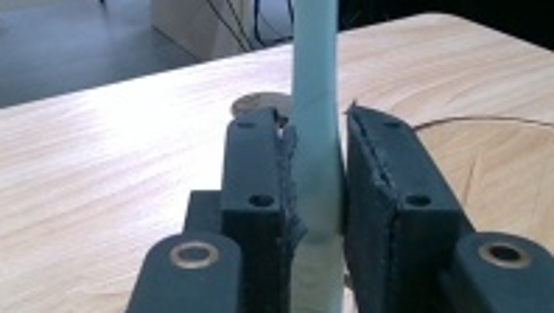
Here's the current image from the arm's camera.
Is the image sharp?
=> No, it looks soft and low in resolution.
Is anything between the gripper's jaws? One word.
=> Yes
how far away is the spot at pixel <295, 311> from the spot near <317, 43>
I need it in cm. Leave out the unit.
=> 4.9
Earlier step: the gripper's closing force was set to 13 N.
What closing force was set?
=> 13 N
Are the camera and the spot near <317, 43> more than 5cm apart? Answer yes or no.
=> Yes
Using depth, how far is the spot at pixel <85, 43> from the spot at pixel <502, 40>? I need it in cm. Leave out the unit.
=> 172.7
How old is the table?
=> Can't tell from the photo.
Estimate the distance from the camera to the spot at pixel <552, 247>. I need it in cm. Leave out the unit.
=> 17.8
